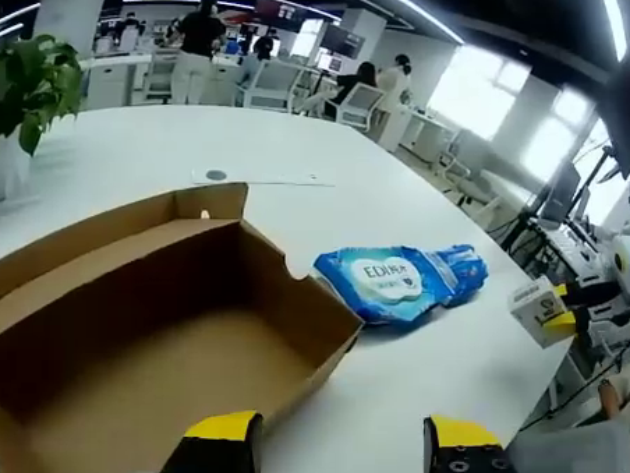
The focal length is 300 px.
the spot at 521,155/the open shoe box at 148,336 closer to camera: The open shoe box at 148,336.
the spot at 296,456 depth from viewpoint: 190 millimetres.
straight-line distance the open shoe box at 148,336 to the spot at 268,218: 268 millimetres.
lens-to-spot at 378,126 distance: 3529 millimetres.
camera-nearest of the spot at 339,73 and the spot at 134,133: The spot at 134,133.
